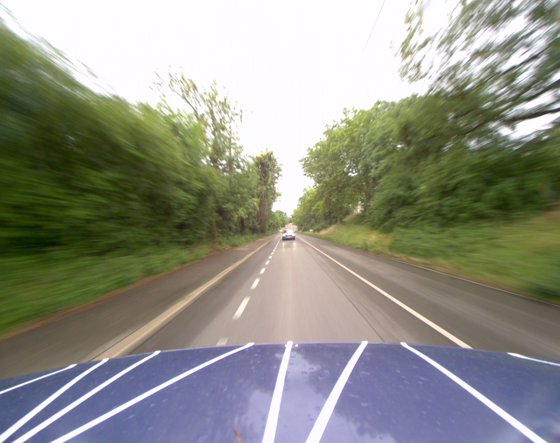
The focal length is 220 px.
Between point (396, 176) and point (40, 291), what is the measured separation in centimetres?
1670

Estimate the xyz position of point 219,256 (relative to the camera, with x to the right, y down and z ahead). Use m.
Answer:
(-3.33, 1.99, 12.42)

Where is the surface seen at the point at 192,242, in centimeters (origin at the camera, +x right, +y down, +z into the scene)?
(-435, 106, 1132)

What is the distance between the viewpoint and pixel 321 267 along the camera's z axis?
9.16 meters

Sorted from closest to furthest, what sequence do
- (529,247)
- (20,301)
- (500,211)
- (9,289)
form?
(20,301), (9,289), (529,247), (500,211)

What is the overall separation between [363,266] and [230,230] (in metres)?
13.3

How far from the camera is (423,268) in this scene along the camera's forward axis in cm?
879

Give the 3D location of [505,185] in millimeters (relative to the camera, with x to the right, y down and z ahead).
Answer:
(8464, -1332, 7920)

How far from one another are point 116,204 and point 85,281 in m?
1.95

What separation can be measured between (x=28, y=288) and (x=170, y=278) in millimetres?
3359

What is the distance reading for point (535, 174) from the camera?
7.79 meters

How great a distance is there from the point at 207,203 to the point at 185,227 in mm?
1927

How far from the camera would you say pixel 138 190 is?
657 centimetres

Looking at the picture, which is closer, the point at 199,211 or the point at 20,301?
the point at 20,301

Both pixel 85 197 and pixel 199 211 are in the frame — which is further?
pixel 199 211

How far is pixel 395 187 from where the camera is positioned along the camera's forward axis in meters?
14.7

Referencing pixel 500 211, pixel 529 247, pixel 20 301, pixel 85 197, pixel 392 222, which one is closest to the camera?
pixel 20 301

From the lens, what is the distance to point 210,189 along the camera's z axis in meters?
9.89

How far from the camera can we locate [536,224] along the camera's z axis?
732cm

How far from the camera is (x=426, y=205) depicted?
11328 mm

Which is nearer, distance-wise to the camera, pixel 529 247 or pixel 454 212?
pixel 529 247

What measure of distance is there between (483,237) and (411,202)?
19.2ft

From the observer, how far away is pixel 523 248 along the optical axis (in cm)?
645
